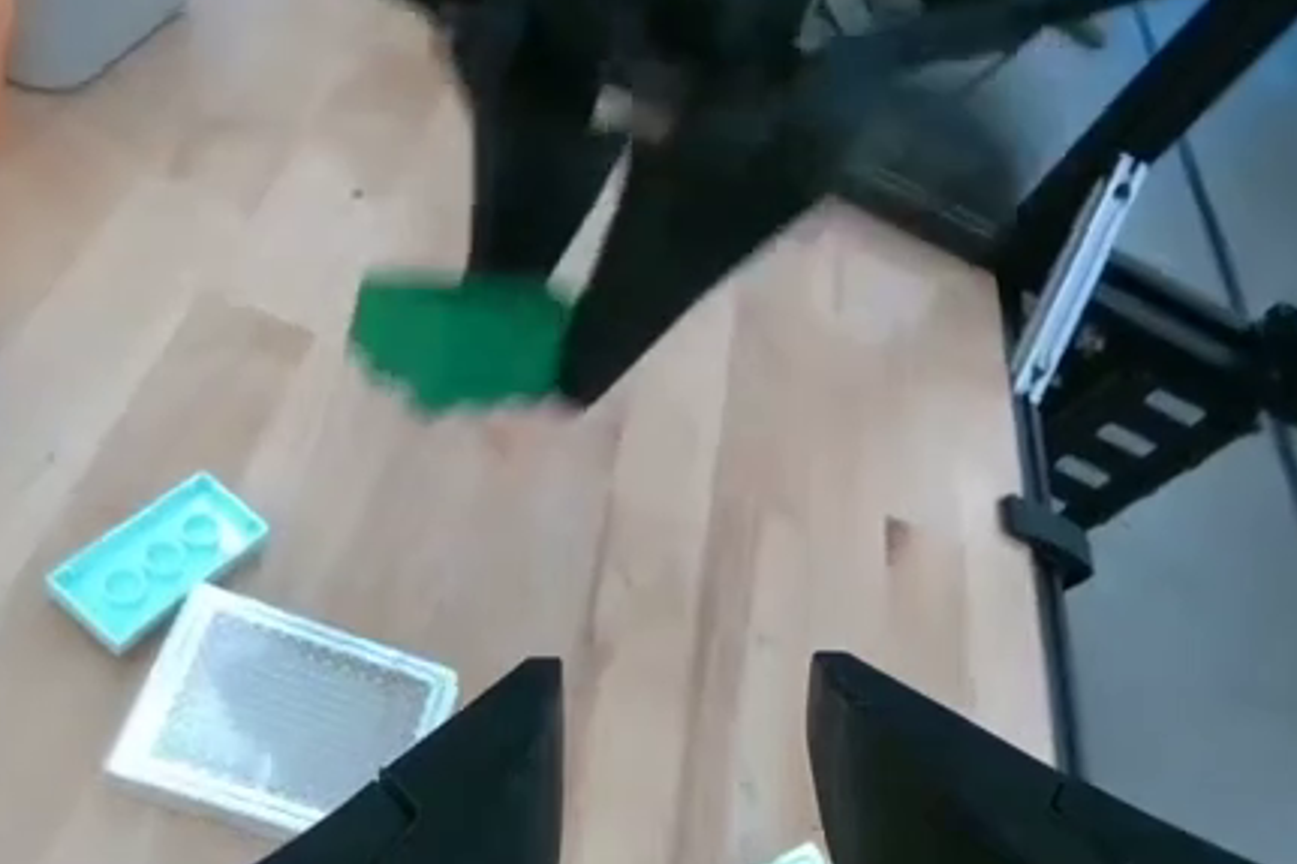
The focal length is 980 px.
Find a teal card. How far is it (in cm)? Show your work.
Pixel: (160, 555)
Edge pixels: (75, 621), (236, 495)
Apparent size = √((236 - 75)² + (621 - 495)²) = 204 px
True size ≈ 6.7 cm
Distance from the camera = focal length × true size / apparent size = 980 × 6.7 / 204 = 32.2 cm
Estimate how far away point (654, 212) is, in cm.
21.7
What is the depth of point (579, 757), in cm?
35.0
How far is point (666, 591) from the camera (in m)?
0.41
